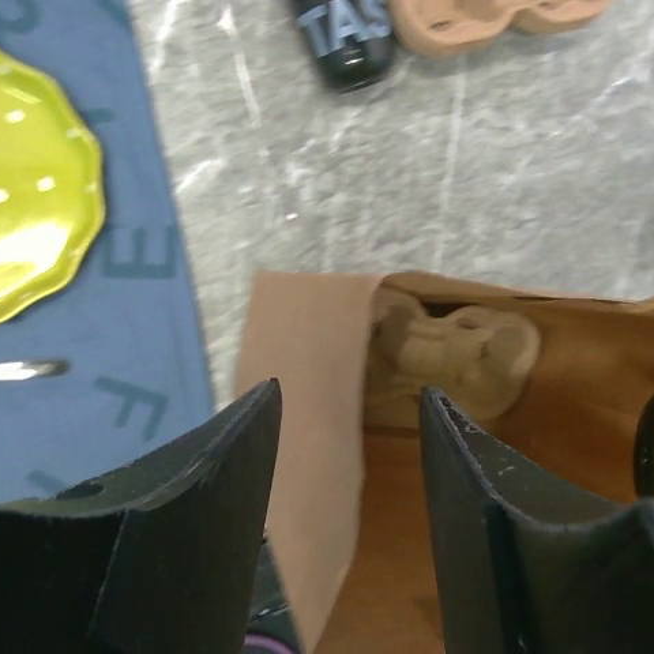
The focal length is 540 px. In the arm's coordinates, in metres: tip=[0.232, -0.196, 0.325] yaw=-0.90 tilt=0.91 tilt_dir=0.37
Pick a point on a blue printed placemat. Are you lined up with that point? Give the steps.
Blue printed placemat: at (12, 439)
Going straight down, the gripper lands at: (231, 341)
Offset right in the image ≈ -0.158 m
Offset up in the image ≈ -0.072 m
Image right, in the arm's axes = (cos(yaw), sin(yaw)) = (cos(-0.90), sin(-0.90)) = (0.622, -0.783)
Image up, in the arm's axes = (-sin(yaw), cos(yaw)) = (0.783, 0.622)
Move = offset right × image right + offset up × image up = -0.158 × (0.622, -0.783) + (-0.072) × (0.783, 0.622) = (-0.155, 0.079) m
New position = tip + move = (0.232, -0.196) + (-0.155, 0.079) = (0.077, -0.117) m
Length of the move = √((-0.155)² + 0.079²) = 0.174 m
Lined up (within 0.02 m)? 0.174 ≥ 0.02, so no
